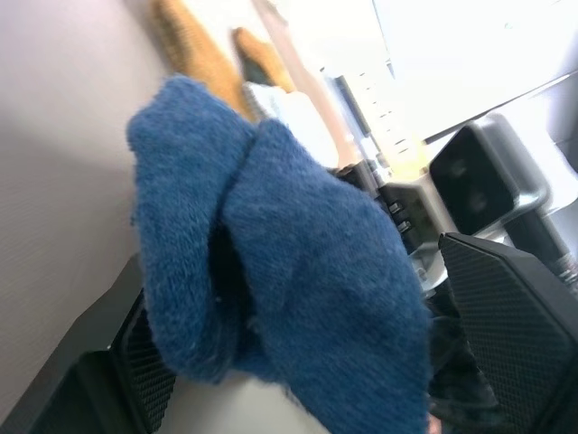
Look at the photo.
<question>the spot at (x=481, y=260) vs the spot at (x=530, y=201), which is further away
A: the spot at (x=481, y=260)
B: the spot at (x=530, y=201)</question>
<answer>B: the spot at (x=530, y=201)</answer>
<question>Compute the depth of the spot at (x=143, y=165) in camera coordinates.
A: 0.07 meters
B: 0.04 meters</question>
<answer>A: 0.07 meters</answer>
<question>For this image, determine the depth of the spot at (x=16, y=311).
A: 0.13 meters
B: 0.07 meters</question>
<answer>B: 0.07 meters</answer>
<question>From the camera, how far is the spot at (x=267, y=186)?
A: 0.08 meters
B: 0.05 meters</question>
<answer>A: 0.08 meters</answer>
